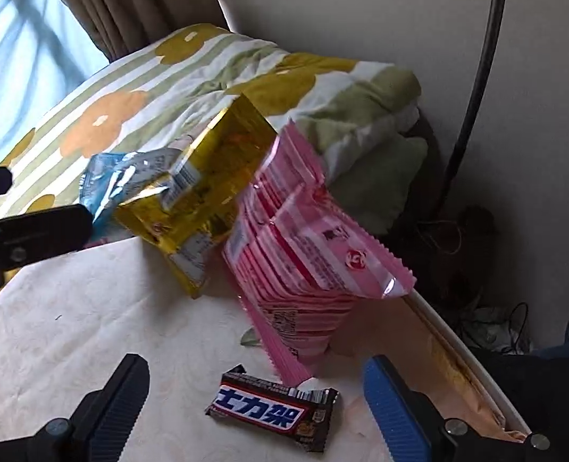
Operator: which of the point at (x=183, y=403) and the point at (x=44, y=216) does the camera see from farther away
Robot: point at (x=183, y=403)
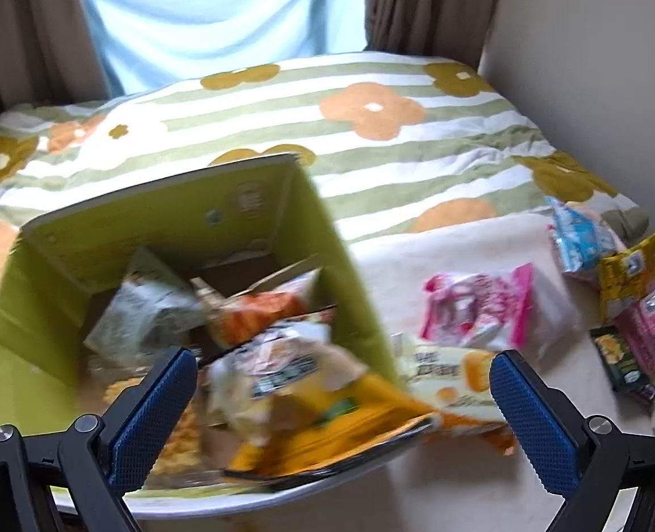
Operator: which of the point at (x=127, y=33) and the point at (x=523, y=289) does the camera see from farther away
Robot: point at (x=127, y=33)
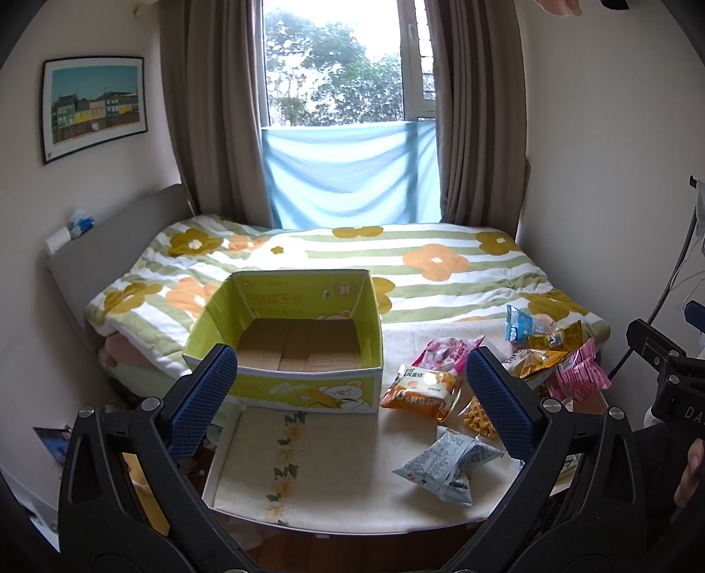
Operator: which of the point at (x=169, y=181) and the point at (x=569, y=143) does the camera see from farther away
Robot: point at (x=169, y=181)
